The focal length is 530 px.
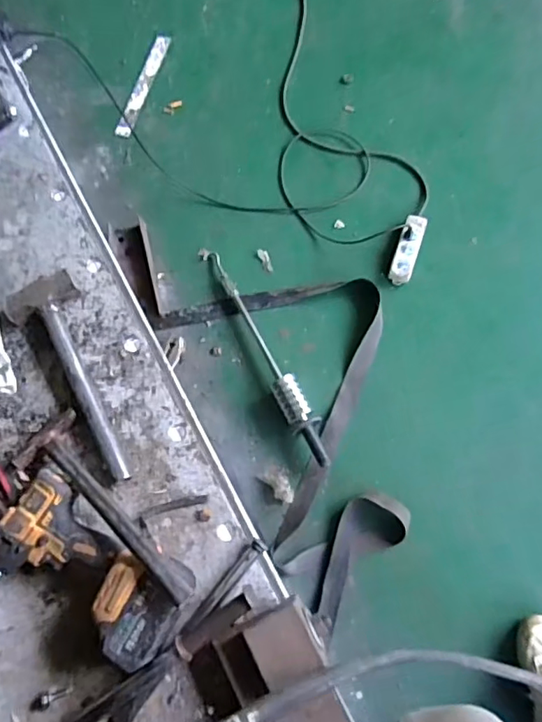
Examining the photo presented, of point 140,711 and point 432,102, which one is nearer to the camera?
point 140,711

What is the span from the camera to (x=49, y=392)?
76.6 centimetres

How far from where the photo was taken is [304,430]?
1196 mm

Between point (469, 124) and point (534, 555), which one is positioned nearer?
point (534, 555)

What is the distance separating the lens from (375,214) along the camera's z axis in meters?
1.397

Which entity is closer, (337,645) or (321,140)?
(337,645)

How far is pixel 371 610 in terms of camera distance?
3.685 ft

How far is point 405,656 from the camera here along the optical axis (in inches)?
28.07

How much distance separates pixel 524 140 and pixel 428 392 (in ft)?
2.368

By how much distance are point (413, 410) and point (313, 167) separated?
720mm

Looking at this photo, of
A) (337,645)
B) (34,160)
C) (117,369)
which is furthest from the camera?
(337,645)

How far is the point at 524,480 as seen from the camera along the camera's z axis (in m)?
1.143

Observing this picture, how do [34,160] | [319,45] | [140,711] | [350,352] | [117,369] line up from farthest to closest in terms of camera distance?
[319,45] > [350,352] > [34,160] > [117,369] > [140,711]

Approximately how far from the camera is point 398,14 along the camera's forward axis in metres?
1.630

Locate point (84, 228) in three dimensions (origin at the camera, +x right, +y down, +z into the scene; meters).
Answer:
(-0.295, -0.209, 0.841)

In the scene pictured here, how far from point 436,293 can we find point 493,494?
1.641ft

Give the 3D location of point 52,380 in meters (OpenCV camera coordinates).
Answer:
(-0.316, 0.029, 0.771)

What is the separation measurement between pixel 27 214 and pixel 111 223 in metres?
0.617

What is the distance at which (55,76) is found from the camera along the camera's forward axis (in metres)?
1.556

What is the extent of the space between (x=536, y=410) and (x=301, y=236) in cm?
70.2

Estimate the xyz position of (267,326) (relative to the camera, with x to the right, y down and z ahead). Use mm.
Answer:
(-10, -86, 1324)

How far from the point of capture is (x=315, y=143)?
1.482 metres

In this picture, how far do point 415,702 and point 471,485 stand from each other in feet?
1.460
